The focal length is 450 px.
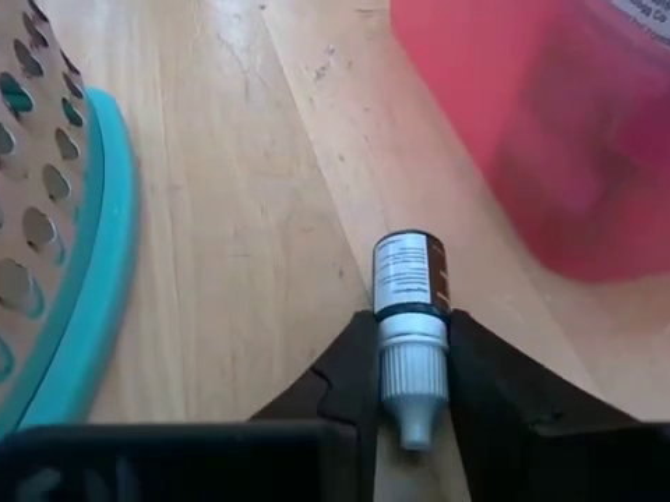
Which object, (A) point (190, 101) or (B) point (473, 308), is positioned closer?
(B) point (473, 308)

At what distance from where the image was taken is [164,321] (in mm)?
92

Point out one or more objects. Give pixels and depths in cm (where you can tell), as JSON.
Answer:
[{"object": "pink tray", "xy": [613, 154]}, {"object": "small dropper bottle", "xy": [409, 301], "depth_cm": 9.4}]

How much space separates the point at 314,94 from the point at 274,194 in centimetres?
4.3

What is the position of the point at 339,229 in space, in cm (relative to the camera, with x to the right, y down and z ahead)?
(0.1, -0.5, 11.0)

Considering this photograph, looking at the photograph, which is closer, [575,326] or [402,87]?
[575,326]

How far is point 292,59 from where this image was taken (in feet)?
0.485

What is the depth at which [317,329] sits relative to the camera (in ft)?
0.311

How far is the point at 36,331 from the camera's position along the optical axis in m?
0.088

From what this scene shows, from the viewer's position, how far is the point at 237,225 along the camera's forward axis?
0.352 ft

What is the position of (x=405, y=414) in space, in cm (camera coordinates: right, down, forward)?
(1.3, 3.1, 8.3)

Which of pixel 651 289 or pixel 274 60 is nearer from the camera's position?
pixel 651 289

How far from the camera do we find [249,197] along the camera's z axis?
112mm

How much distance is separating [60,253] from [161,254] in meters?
0.020

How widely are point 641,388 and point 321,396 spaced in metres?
0.078

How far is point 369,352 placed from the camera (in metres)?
0.082

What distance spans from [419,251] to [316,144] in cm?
4.6

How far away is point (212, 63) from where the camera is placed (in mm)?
141
